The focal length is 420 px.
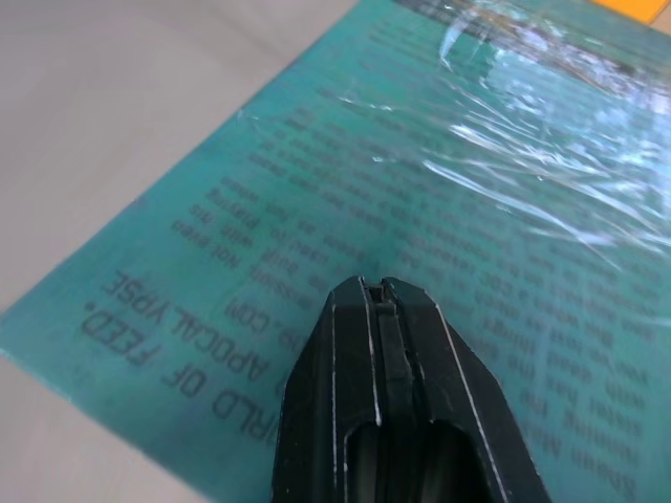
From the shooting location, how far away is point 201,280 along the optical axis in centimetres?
9.9

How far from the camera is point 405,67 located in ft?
0.488

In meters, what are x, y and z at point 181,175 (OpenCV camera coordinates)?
(-0.043, -0.022, 0.119)

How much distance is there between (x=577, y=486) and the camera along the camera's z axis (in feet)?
0.280

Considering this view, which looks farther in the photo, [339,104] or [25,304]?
[339,104]

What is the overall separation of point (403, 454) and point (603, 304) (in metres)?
0.082

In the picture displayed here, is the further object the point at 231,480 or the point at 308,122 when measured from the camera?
the point at 308,122

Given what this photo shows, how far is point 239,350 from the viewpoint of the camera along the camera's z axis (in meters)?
0.091

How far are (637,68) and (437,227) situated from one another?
0.128 meters

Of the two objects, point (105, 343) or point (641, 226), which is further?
point (641, 226)

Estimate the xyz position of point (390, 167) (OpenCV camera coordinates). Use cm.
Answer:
(1.8, -2.6, 12.6)

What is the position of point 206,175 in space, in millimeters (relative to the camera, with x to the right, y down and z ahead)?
(-35, -21, 116)

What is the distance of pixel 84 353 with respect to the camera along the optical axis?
0.086 metres

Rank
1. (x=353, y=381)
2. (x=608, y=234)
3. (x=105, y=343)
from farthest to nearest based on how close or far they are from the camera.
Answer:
(x=608, y=234)
(x=105, y=343)
(x=353, y=381)

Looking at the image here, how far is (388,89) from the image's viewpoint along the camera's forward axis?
14.3 centimetres

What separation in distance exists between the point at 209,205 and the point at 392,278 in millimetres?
53

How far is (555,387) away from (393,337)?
2.07 inches

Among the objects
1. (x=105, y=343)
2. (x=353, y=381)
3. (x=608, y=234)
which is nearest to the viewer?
(x=353, y=381)

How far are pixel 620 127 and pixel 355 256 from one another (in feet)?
0.379

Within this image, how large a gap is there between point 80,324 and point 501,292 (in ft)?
0.334

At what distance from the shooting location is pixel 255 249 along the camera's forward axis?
10.6 cm

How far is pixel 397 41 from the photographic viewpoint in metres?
0.156

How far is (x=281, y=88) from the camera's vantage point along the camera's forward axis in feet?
0.462
